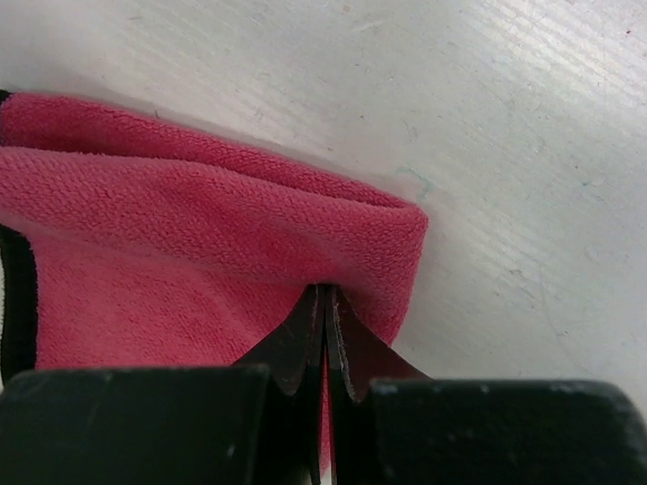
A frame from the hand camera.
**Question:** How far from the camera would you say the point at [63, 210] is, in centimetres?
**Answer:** about 12.8 centimetres

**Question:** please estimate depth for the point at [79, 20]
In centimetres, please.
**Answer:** about 13.5 centimetres

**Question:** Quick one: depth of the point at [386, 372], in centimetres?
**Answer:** about 7.9 centimetres

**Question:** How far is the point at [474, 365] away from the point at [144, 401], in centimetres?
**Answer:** about 15.0 centimetres

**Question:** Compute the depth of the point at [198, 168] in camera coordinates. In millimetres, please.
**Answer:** about 131 millimetres

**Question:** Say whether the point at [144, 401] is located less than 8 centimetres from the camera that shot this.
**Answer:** yes

